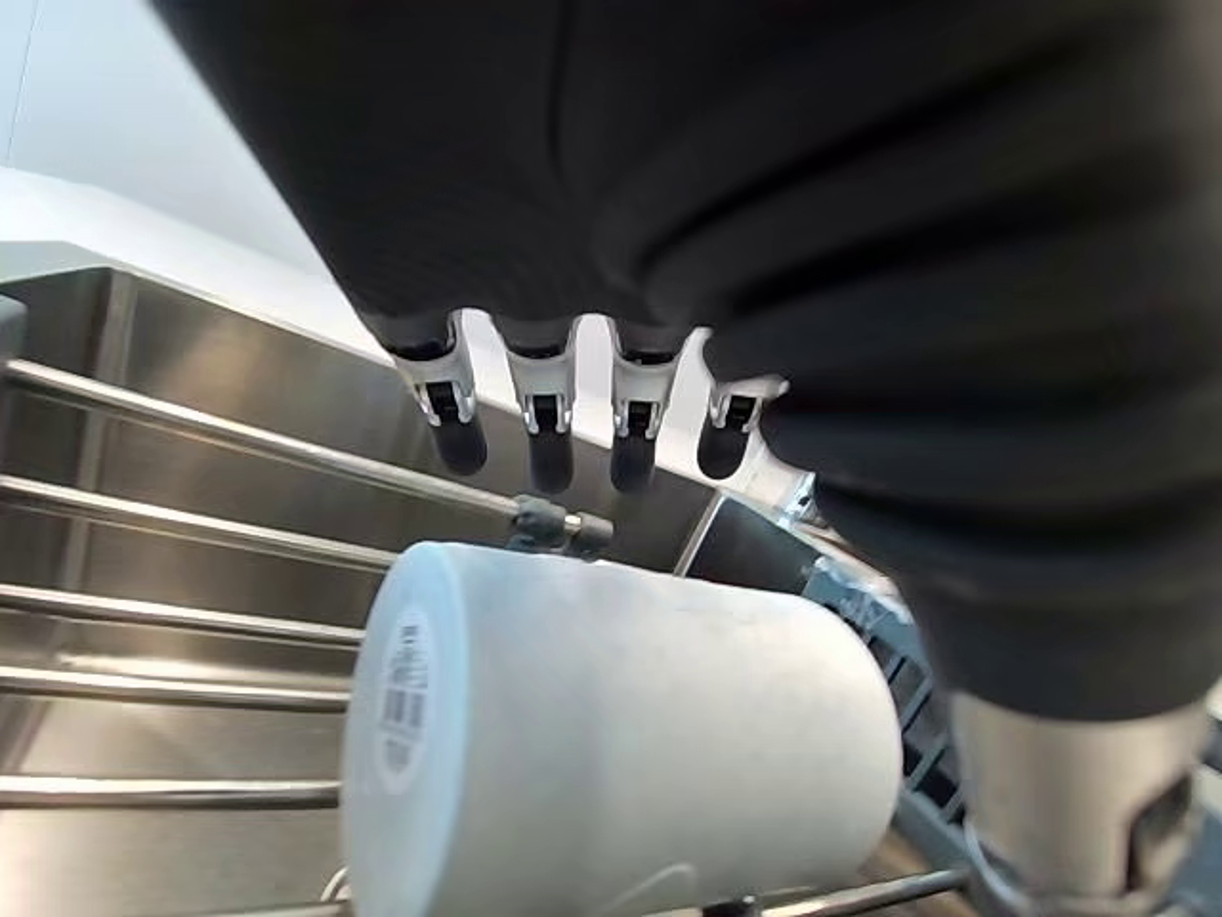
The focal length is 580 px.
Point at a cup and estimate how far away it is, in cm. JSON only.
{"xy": [629, 747], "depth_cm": 10.2}
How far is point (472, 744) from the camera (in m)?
0.093
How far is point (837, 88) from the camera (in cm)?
4.9
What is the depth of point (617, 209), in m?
0.062
